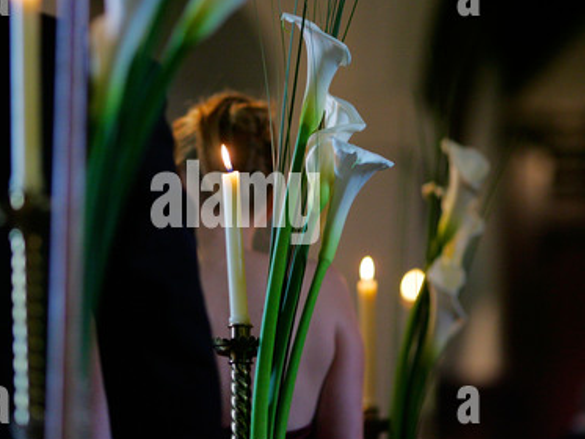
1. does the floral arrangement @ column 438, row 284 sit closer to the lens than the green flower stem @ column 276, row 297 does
No
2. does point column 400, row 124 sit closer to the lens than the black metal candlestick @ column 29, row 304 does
No
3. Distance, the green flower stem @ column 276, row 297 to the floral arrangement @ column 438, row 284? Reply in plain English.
~0.37 m
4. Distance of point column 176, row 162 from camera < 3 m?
Yes
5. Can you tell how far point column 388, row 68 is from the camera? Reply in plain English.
Estimated at 1.81 m.
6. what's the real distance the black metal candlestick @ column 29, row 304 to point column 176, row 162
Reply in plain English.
Estimated: 0.55 m.
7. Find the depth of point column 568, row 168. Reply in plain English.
I'd say 1.88 m.
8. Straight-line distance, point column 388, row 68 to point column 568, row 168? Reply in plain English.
I get 0.33 m.
